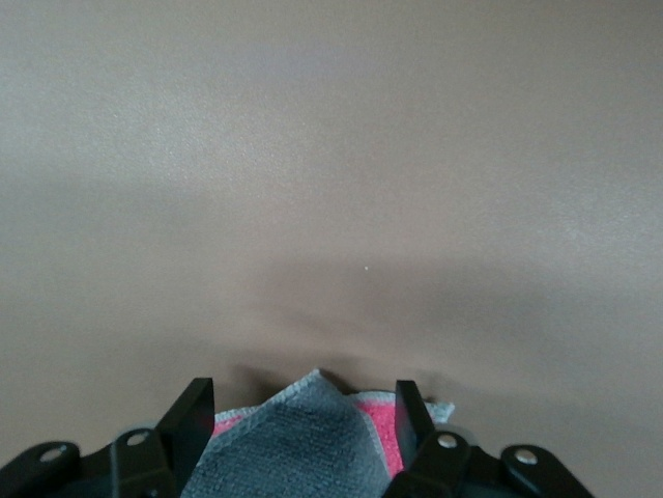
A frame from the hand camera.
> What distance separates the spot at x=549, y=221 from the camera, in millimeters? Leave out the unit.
167
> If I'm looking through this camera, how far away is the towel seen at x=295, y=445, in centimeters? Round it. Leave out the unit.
16
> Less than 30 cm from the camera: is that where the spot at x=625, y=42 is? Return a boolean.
True
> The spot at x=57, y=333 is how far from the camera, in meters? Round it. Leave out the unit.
0.18
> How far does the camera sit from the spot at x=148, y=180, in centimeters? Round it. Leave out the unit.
17
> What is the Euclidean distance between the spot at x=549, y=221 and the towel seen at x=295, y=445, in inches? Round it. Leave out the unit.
5
